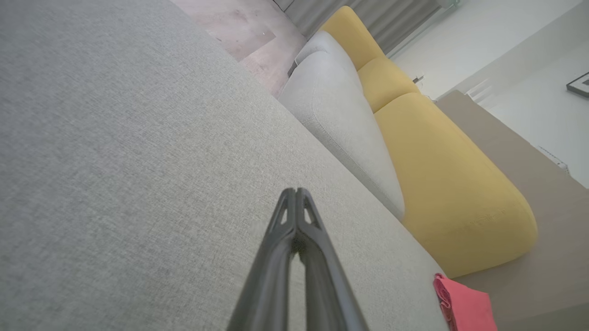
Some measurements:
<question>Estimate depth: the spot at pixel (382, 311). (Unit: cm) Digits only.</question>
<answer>26.8</answer>
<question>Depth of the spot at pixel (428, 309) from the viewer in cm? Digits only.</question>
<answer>37.2</answer>
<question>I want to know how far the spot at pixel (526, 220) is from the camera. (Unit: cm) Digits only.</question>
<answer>67.7</answer>
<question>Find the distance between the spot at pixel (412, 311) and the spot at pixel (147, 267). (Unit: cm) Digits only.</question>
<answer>35.3</answer>
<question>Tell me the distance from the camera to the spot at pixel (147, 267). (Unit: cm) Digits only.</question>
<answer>12.9</answer>
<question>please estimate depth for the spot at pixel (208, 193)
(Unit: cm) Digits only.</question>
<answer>18.1</answer>
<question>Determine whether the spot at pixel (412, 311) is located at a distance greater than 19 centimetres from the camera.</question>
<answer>Yes.</answer>
